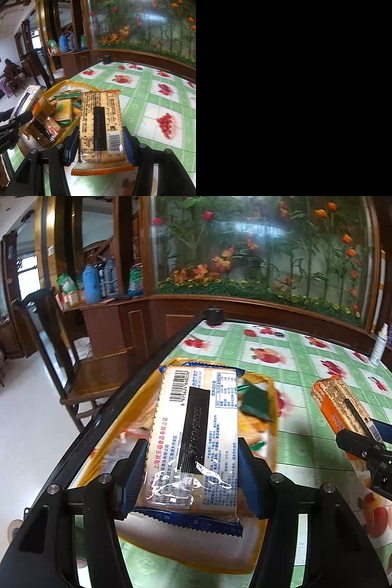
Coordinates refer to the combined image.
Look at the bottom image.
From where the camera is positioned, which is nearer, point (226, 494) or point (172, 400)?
point (226, 494)

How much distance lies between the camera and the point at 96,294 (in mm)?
1269

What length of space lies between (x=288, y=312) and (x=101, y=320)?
4.691 feet

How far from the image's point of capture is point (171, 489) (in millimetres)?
90

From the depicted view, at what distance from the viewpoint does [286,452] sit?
0.226m

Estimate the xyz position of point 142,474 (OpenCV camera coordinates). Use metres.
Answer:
(-0.030, 0.046, 0.094)

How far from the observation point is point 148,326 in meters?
1.418

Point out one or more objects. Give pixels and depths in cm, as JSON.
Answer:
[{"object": "dark green packet", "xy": [254, 400], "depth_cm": 26.6}, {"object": "blue-edged cracker pack", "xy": [196, 434], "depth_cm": 11.1}, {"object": "wooden chair", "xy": [90, 377], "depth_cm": 85.3}]

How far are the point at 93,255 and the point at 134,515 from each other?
216.5cm

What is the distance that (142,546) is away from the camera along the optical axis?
0.128 metres

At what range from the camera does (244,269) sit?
3.493 feet

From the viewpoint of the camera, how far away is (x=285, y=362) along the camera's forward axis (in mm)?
423

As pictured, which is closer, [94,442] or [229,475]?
[229,475]

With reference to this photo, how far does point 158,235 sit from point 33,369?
97.53 inches

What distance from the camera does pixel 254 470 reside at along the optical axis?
0.268ft

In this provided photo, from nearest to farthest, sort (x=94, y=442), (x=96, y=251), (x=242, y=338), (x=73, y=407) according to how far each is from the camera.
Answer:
1. (x=94, y=442)
2. (x=242, y=338)
3. (x=73, y=407)
4. (x=96, y=251)

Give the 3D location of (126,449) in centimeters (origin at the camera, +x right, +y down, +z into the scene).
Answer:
(-7.4, 6.1, 18.1)

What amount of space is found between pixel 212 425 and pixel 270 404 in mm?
179
